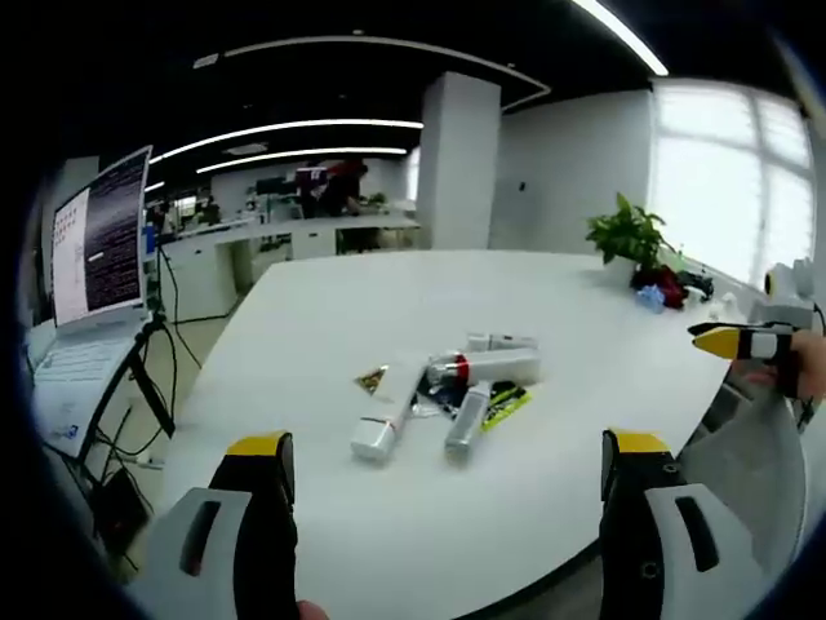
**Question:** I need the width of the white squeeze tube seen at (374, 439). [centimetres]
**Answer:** 4.4

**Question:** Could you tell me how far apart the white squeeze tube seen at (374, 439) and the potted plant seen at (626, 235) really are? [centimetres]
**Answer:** 110.2

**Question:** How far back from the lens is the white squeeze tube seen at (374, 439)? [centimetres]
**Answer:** 24.8

